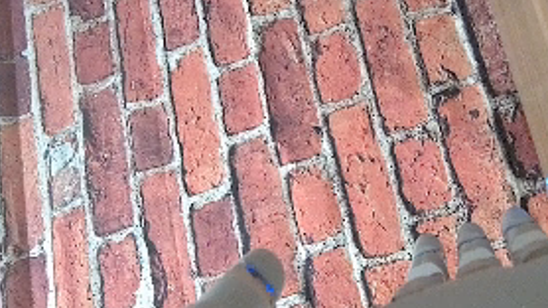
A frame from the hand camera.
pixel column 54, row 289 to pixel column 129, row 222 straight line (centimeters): 13.2
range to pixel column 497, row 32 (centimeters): 51.0
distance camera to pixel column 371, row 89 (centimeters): 55.6
